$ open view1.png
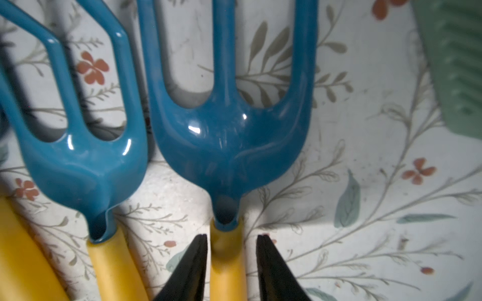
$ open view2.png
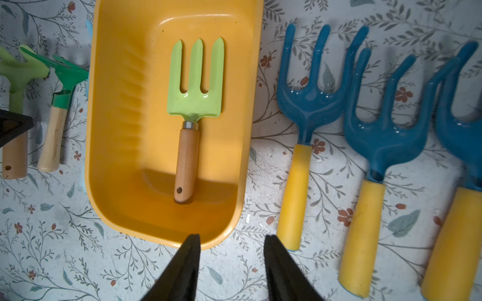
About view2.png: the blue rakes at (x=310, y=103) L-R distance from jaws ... right 3 in
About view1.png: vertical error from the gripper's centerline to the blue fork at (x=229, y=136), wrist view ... up 2 in
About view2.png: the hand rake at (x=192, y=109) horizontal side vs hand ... left
